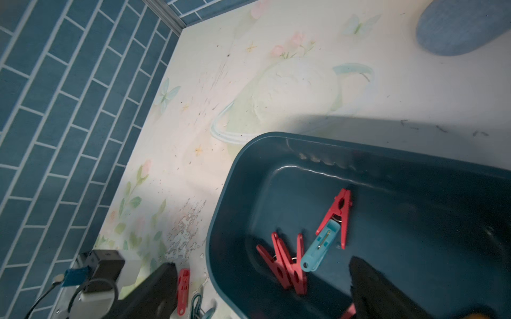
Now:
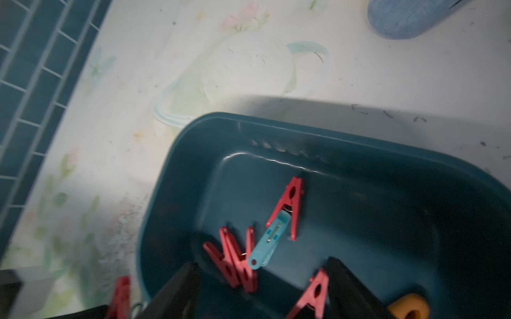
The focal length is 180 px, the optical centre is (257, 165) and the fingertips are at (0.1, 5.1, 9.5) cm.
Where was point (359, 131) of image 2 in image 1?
[409, 146]
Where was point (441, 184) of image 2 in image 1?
[504, 200]
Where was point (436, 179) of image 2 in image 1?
[498, 195]
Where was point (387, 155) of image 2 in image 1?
[441, 170]
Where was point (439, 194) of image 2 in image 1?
[504, 210]
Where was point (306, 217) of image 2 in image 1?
[355, 227]
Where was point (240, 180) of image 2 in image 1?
[289, 190]
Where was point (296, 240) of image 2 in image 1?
[346, 249]
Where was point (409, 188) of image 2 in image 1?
[469, 203]
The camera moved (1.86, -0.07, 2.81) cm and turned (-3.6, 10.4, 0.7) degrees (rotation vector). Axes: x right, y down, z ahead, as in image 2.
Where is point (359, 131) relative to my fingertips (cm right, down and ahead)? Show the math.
In image 1: (409, 146)
Lens distortion: small
Corrected for the turn = (409, 146) rotated by (3.6, -10.4, -0.7) degrees = (361, 136)
Shift in y = 136 - 131 = 5 px, too small to triangulate
Estimated depth ≈ 17.9 cm
Right of the camera ≈ 10.1 cm
Down from the camera ≈ -3.1 cm
Offset = (right, down, depth) - fingertips = (10.1, -3.1, 17.9) - (0.1, 5.1, 9.5) = (10.0, -8.2, 8.4) cm
Is that point where the fingertips would close? no
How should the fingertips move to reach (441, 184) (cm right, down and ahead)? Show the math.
In image 1: (504, 200)
Lens distortion: small, but non-square pixels can throw off triangulation
Estimated depth ≈ 11.4 cm
Right of the camera = (x - centre x) · depth / focal length = (441 - 257) · 11.4 / 180 = 11.7 cm
Down from the camera = (y - centre y) · depth / focal length = (184 - 165) · 11.4 / 180 = 1.2 cm
Offset = (right, down, depth) - fingertips = (11.7, 1.2, 11.4) - (0.1, 5.1, 9.5) = (11.6, -3.9, 1.9) cm
Is that point where the fingertips would close? no
